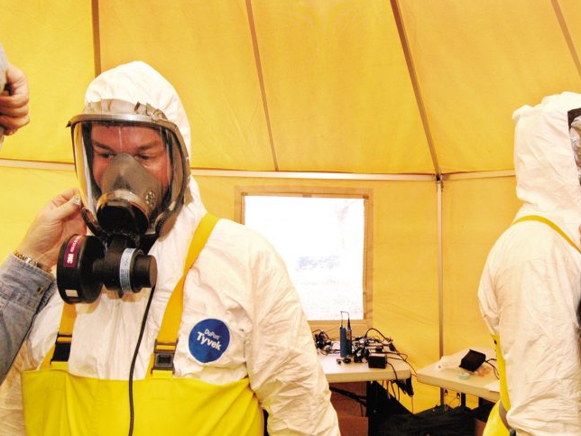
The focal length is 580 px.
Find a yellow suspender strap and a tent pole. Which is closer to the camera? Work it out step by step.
Yellow suspender strap: pixel (179, 302), depth ≈ 89.1 cm
Tent pole: pixel (439, 273), depth ≈ 259.2 cm
Comparison: 89.1 < 259.2
Answer: yellow suspender strap
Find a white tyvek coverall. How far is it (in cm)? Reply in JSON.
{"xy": [216, 295], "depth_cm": 91.4}
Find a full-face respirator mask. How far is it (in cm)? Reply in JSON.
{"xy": [121, 198], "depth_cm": 85.4}
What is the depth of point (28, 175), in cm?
217.1
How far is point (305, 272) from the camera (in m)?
2.562
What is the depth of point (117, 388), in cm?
83.7
